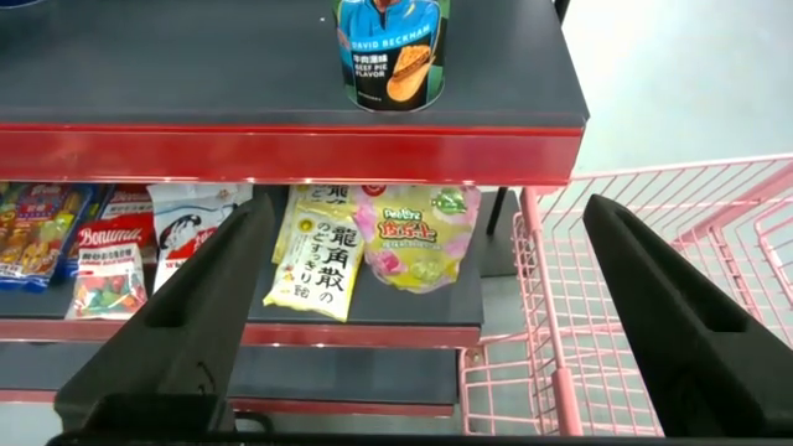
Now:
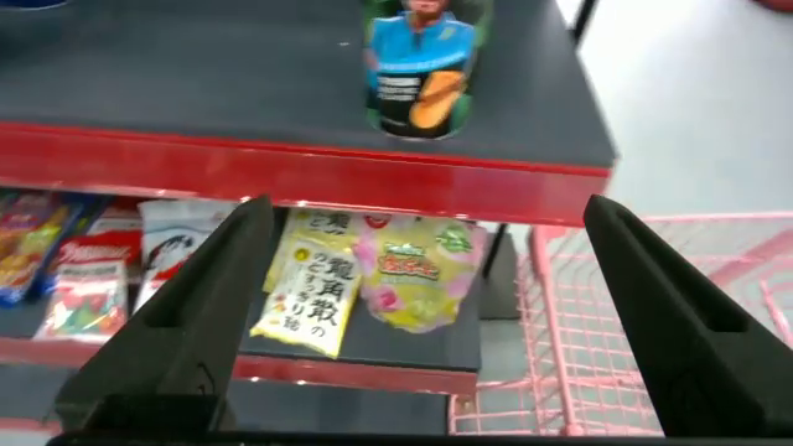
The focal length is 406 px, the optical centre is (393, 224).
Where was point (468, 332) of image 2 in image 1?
[471, 290]
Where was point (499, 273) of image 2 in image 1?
[502, 229]
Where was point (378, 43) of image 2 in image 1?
[347, 25]
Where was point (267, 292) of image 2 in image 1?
[275, 264]
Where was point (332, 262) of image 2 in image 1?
[336, 230]
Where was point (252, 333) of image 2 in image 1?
[264, 303]
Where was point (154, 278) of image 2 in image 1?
[168, 257]
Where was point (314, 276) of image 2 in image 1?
[319, 246]
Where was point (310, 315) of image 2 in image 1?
[318, 282]
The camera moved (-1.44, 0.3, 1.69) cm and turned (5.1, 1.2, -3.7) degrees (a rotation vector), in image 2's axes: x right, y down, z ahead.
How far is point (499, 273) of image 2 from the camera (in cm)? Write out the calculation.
Match in image 1: (502, 229)
Lens distortion: small
Without the rotation = (502, 229) rotated by (-5.1, -1.2, 3.7) degrees = (492, 272)
Disparity in x = 492 - 499 = -7 px, too small to triangulate
Depth by eye ~ 123.5 cm
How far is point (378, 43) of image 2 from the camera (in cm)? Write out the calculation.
Match in image 1: (347, 25)
Lens distortion: small
Without the rotation = (347, 25) rotated by (-5.1, -1.2, 3.7) degrees = (352, 65)
Disparity in x = 352 - 378 = -26 px
Pixels from centre = 352 - 393 = -41 px
Depth = (focal length * move right - pixels from centre * move ahead) / disparity = (406 * (-1.44) - (-41) * 1.69) / (-26) = (-584.64 - (-69.29)) / (-26) = -515.35 / (-26) = 19.8 cm
